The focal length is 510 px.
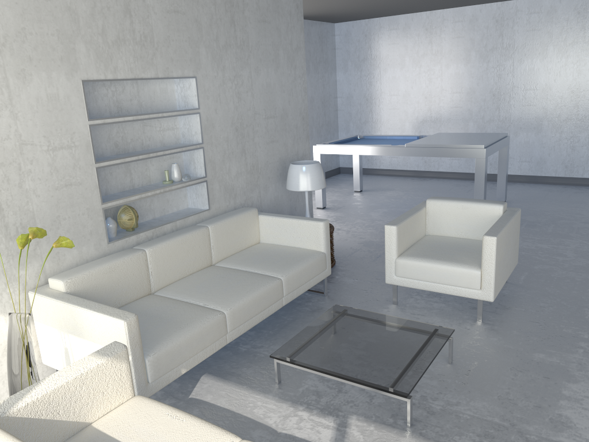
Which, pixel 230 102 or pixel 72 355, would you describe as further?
pixel 230 102

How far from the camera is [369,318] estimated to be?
3080mm

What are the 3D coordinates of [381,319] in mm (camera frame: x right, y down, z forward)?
(520, 589, 3063)

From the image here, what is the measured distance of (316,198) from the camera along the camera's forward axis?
6.58m

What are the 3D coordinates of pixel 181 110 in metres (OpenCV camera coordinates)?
(-0.79, -0.77, 3.57)

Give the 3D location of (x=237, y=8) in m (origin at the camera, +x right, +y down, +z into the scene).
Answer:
(-0.44, -1.65, 3.96)

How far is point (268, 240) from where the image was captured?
4070 millimetres

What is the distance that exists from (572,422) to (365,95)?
22.2 ft

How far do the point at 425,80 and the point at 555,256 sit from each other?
418cm

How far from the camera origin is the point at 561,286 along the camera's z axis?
151 inches

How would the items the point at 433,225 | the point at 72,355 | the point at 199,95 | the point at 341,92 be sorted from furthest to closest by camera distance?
the point at 341,92 > the point at 433,225 > the point at 199,95 > the point at 72,355

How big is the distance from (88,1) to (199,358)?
2.10 metres

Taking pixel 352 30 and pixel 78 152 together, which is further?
pixel 352 30

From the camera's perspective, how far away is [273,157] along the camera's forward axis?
4.55 meters

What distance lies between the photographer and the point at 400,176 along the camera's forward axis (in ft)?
27.6

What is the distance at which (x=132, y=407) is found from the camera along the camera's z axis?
2.03m

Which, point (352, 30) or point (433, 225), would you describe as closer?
point (433, 225)

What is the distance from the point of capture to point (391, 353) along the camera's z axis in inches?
105

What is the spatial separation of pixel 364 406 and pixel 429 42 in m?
6.45

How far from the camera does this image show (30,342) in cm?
232

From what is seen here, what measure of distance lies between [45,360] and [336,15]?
20.6 feet

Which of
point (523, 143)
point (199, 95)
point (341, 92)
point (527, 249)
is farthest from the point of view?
point (341, 92)

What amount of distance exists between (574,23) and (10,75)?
6.70m
